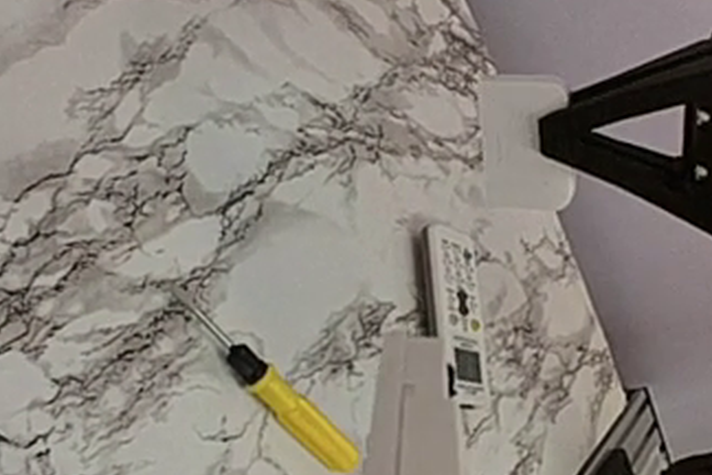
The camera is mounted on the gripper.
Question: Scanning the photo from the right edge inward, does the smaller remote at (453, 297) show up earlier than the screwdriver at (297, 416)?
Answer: yes

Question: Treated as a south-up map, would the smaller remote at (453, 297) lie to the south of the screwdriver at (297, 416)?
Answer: yes

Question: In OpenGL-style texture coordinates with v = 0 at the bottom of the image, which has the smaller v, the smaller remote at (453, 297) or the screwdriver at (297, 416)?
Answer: the screwdriver

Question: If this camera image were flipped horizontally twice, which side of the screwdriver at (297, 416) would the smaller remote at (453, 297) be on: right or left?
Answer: right

